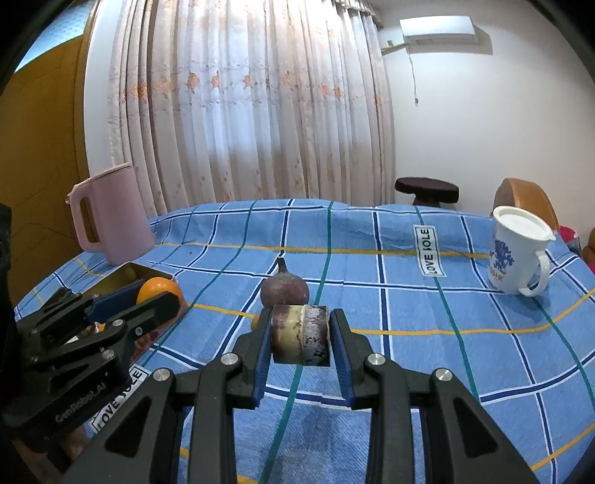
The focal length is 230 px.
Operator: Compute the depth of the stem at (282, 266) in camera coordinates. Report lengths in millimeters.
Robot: approximately 239mm
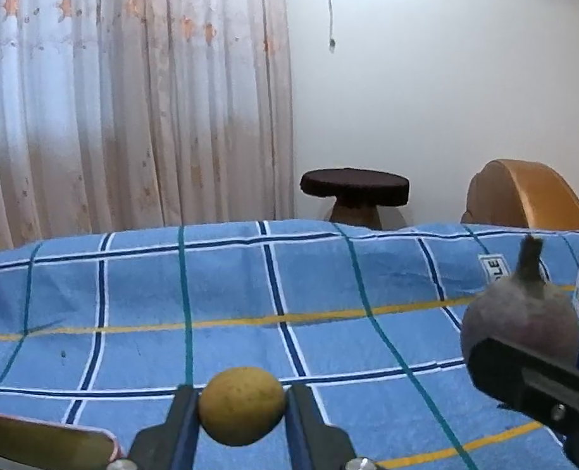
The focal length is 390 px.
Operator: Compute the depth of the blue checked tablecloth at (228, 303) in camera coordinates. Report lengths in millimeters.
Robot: approximately 321mm
